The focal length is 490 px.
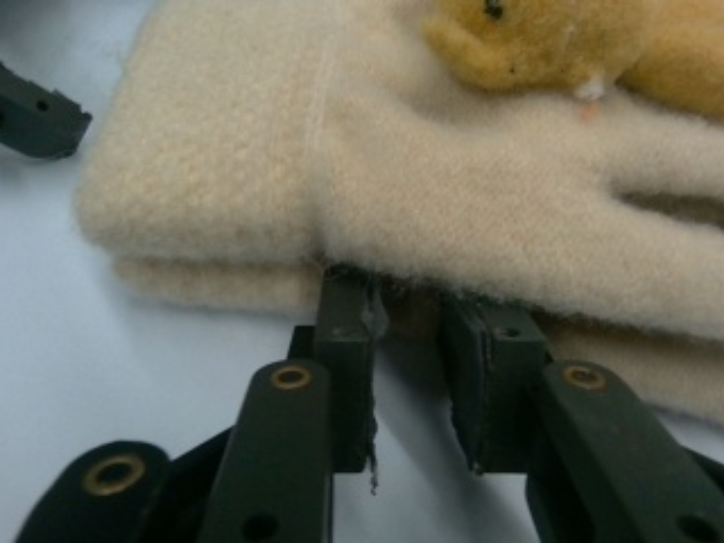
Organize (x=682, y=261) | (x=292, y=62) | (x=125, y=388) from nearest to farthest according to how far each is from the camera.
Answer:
(x=682, y=261) < (x=292, y=62) < (x=125, y=388)

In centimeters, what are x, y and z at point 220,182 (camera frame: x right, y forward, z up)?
(-2.4, 8.3, 1.5)

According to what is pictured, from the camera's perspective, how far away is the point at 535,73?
0.083m

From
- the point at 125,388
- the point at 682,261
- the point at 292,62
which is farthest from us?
the point at 125,388

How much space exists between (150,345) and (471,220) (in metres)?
0.086

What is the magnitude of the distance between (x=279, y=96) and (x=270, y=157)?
0.013 metres

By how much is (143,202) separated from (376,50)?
5.0 cm

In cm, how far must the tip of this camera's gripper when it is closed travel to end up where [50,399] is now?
8.5

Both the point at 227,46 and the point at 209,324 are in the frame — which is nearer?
the point at 227,46

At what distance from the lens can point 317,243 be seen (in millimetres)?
83

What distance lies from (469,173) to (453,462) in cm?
6.1

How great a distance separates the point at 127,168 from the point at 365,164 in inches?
1.69

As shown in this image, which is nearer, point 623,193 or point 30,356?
point 623,193

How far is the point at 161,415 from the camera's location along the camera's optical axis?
111 mm

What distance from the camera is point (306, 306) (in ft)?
0.316

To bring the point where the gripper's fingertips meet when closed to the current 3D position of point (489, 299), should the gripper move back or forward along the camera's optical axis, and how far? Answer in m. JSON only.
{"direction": "back", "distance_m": 0.035}

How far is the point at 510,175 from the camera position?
77mm

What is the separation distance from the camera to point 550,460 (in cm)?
6.5

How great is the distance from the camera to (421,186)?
7.6 cm

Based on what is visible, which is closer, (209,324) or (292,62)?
(292,62)

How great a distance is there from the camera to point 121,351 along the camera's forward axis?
119 millimetres

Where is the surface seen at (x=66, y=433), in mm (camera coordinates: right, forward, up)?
(-67, 111, -37)

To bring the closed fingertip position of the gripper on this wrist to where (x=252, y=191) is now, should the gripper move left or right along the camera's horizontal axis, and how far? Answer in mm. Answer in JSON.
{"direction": "left", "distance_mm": 27}

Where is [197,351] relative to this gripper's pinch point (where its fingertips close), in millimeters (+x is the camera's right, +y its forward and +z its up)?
(-49, 6, -13)

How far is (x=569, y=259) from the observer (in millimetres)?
71

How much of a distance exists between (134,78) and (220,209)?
37 millimetres

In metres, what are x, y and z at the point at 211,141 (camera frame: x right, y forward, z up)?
(-0.026, 0.086, 0.023)
